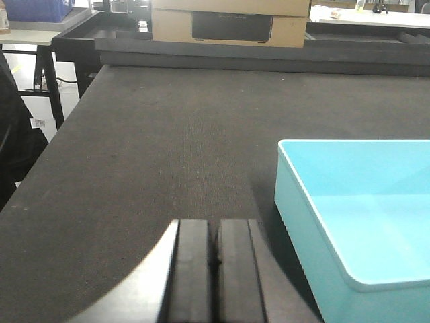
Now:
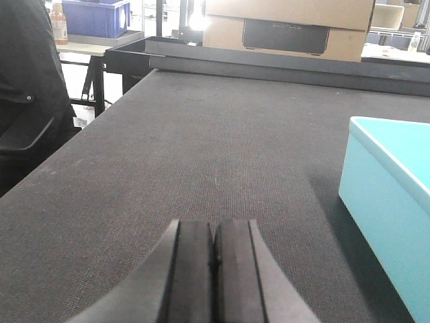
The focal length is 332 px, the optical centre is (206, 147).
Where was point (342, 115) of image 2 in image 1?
[285, 107]
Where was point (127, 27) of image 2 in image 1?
[73, 5]
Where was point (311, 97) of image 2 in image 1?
[258, 89]
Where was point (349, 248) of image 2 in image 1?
[279, 254]
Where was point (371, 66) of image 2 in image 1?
[313, 50]
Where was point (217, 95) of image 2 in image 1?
[171, 95]
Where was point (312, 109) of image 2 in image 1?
[258, 103]
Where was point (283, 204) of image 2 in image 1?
[229, 216]
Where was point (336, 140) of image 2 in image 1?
[277, 139]
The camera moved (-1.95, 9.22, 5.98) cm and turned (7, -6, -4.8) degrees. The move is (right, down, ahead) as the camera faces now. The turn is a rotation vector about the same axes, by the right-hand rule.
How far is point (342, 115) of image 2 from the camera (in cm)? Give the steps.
In image 1: (285, 107)
Lens distortion: small
Corrected for the turn = (285, 107) rotated by (-7, 6, 4.8) degrees = (324, 156)
Disparity in y = 156 - 115 = 41 px
Pixels from centre = 156 - 147 = 9 px
Depth = (focal length * move down - pixels from centre * move ahead) / disparity = (332 * 9.22 - 9 * 5.98) / 41 = (3061.04 - 53.82) / 41 = 3007.22 / 41 = 73.3 cm
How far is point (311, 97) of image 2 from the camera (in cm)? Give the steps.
In image 1: (258, 89)
Lens distortion: small
Corrected for the turn = (258, 89) rotated by (-7, 6, 4.8) degrees = (296, 135)
Disparity in y = 135 - 97 = 38 px
Pixels from centre = 135 - 147 = -12 px
Depth = (focal length * move down - pixels from centre * move ahead) / disparity = (332 * 9.22 - (-12) * 5.98) / 38 = (3061.04 - (-71.76)) / 38 = 3132.8 / 38 = 82.4 cm
